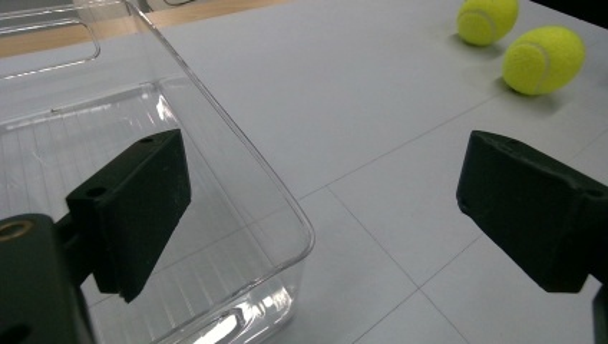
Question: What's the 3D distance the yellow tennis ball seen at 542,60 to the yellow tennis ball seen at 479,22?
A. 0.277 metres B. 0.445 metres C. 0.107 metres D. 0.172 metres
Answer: C. 0.107 metres

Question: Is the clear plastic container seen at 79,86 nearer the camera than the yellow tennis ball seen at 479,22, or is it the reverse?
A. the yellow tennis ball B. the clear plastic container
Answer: B. the clear plastic container

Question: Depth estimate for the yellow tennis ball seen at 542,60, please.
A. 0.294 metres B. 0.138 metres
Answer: A. 0.294 metres

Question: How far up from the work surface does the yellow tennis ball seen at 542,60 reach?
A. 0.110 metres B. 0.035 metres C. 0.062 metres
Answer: C. 0.062 metres

